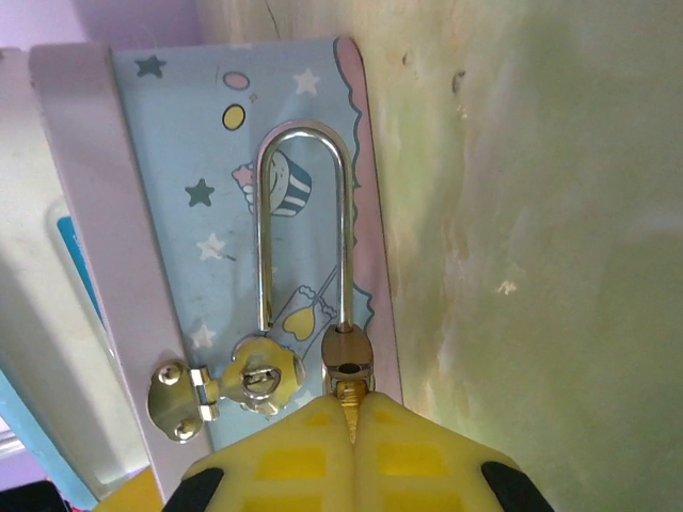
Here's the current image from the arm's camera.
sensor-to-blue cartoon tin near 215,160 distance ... 10.0cm
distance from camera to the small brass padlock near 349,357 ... 9.9cm
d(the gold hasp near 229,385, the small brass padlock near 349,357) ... 3.6cm
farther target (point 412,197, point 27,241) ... point 27,241
